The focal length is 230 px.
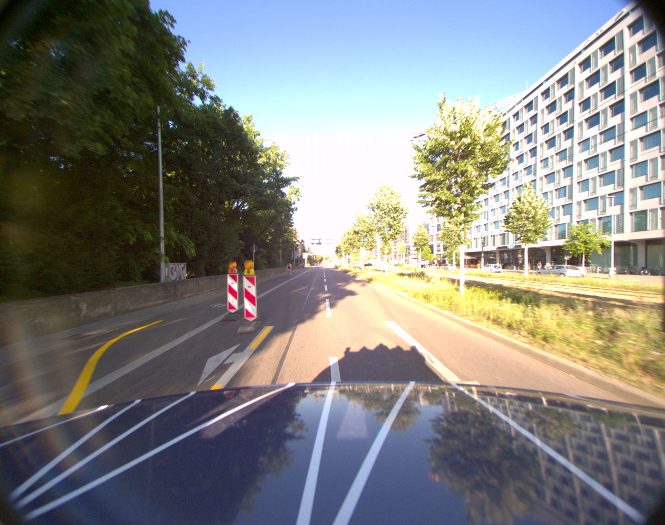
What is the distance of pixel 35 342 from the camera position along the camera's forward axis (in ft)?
15.6

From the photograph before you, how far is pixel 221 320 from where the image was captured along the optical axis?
704 centimetres

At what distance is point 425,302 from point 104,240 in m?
11.0

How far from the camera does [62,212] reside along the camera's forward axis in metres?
6.91

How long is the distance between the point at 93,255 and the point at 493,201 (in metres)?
61.4

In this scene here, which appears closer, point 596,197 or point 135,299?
point 135,299

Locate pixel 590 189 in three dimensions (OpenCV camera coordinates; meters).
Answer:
(35.18, -10.31, 32.06)

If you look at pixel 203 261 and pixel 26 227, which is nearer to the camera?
pixel 26 227

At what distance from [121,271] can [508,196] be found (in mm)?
58628

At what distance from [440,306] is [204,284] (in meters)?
10.6

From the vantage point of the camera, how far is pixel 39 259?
21.5 ft

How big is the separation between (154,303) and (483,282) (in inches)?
718

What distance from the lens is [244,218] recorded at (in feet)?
61.0

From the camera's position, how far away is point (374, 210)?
17.2 metres

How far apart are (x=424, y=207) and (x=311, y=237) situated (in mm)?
45422

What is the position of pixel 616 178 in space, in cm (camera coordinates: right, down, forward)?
(3539, -1080, 2922)

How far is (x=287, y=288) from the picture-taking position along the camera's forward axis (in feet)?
50.2

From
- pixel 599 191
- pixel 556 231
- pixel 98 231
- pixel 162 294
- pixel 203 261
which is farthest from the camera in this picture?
pixel 556 231

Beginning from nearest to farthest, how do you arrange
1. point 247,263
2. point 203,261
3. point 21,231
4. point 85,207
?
point 21,231, point 85,207, point 203,261, point 247,263

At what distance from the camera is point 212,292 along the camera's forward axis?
1228 cm

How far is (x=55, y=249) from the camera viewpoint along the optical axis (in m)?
6.14

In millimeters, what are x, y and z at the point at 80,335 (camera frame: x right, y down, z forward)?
(-5942, 1639, 5475)
